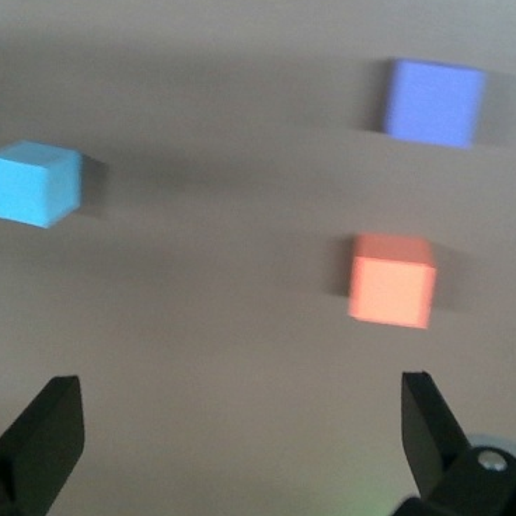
Operator: Would the orange block at column 394, row 271 make it through a 3.7 centimetres-wide passage? Reply YES or NO.
Robot: NO
Operator: What's the distance to the orange block at column 394, row 271 from the camera position in centimetres? Round it. Digits only.
Robot: 47
Operator: The orange block at column 394, row 271 and the blue block at column 32, row 180: distance in centimetres? Round it. Digits only.
Robot: 33
